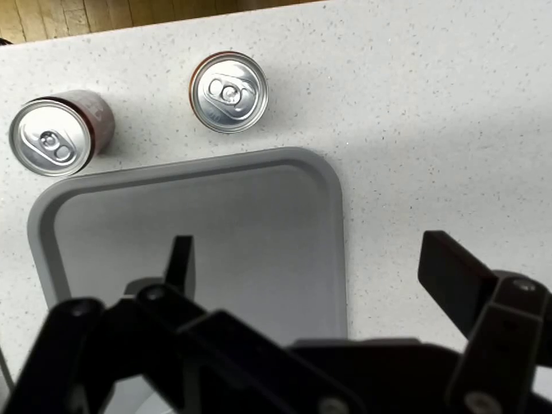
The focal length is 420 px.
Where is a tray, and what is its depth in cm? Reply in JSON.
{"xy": [208, 230], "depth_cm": 43.3}
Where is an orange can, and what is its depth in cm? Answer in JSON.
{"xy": [229, 93], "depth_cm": 29.1}
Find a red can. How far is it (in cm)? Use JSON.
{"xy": [56, 137], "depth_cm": 29.2}
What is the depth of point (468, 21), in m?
0.397
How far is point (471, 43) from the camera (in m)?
0.404
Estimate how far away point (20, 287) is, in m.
0.433
